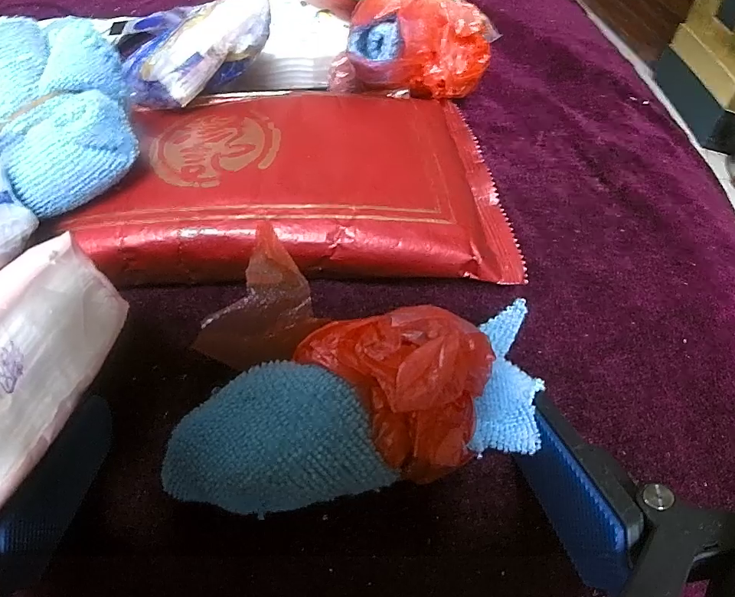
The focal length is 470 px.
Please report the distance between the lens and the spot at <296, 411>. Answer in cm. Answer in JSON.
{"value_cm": 8.6}

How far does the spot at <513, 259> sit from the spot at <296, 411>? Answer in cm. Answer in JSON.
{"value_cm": 8.2}

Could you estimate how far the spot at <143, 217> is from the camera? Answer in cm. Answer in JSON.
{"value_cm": 11.0}

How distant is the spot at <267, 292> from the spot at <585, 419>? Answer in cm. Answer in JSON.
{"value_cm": 9.3}

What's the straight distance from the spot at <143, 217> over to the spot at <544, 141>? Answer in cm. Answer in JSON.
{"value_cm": 15.6}

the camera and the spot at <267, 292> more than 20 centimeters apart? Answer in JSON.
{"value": false}

